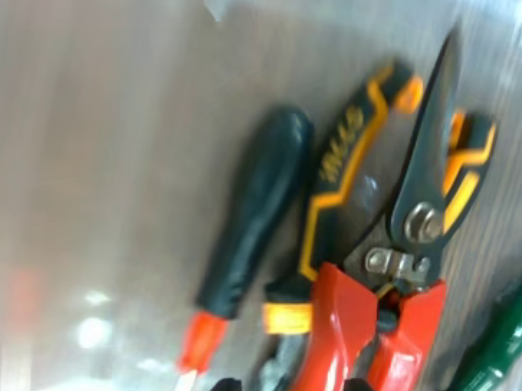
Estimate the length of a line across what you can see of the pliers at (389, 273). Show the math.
Physical size ≈ 5.2 cm
Endpoints: (302, 244), (445, 292)
Size in pixels = √((445 − 302)² + (292 − 244)²) = 151 px
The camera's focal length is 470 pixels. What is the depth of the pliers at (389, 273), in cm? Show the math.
Depth = focal length × physical size / size in pixels = 470 × 5.2 / 151 = 16.2 cm
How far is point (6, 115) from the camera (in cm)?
16.0
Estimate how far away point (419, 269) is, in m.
0.151
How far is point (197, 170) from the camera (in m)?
0.168
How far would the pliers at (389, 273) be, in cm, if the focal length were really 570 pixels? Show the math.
Depth = focal length × physical size / size in pixels = 570 × 5.2 / 151 = 19.6 cm
